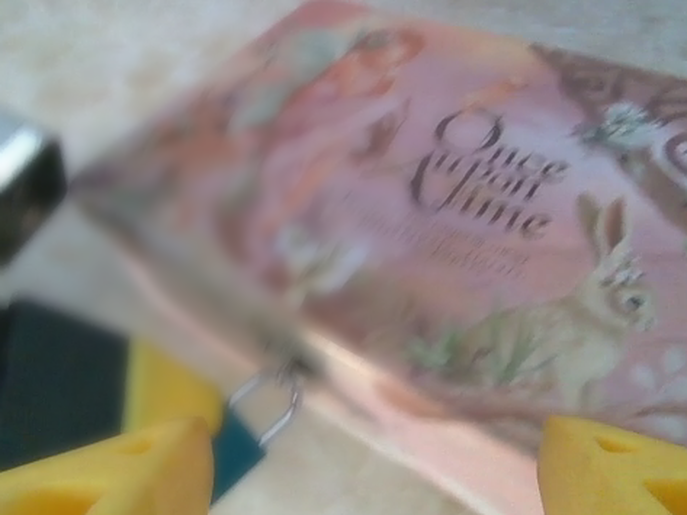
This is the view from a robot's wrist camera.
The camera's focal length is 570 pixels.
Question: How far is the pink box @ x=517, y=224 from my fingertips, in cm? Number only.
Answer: 12.1

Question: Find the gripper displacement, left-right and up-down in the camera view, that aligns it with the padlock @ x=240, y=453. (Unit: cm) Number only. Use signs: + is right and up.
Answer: (-4.3, -7.4)

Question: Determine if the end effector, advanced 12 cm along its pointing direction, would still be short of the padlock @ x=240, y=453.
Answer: Nope

